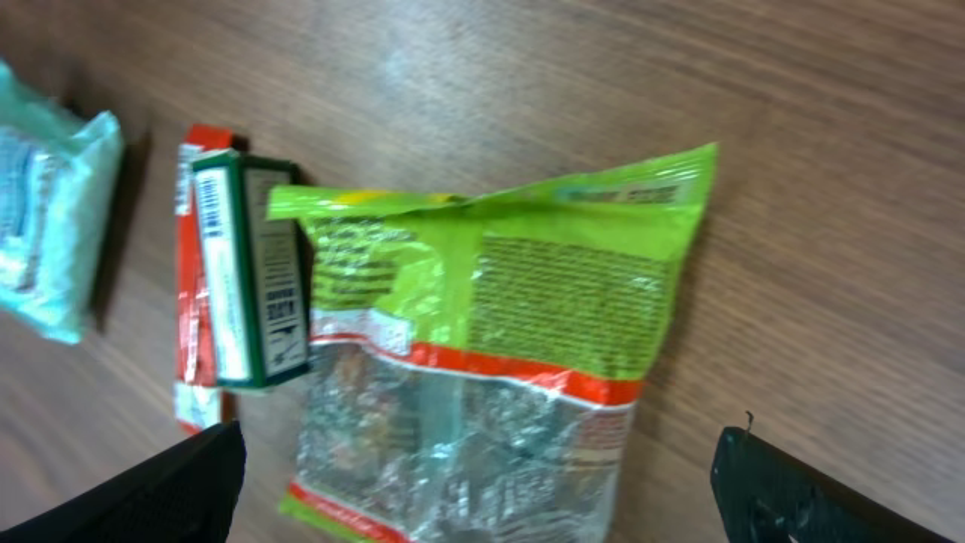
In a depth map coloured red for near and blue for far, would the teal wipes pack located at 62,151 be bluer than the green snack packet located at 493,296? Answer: Yes
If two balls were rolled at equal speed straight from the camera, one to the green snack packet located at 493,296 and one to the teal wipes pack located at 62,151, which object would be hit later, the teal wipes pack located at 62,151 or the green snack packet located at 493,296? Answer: The teal wipes pack
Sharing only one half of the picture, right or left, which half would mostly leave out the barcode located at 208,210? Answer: Right
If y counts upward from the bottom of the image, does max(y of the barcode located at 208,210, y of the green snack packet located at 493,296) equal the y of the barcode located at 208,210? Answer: Yes
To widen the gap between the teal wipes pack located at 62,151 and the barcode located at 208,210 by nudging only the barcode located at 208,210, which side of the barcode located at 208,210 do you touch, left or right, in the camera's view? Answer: Left
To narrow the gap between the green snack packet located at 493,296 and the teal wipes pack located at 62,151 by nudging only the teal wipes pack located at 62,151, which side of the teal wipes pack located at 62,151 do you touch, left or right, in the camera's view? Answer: Left
